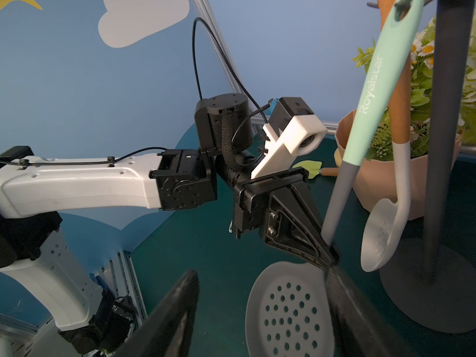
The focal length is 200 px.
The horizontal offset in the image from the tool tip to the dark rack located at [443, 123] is 0.167 m right.
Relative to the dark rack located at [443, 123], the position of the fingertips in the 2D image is lower.
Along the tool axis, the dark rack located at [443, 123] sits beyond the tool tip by 0.116 m.
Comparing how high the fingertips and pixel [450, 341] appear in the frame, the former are higher.
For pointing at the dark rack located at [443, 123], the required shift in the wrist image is up.
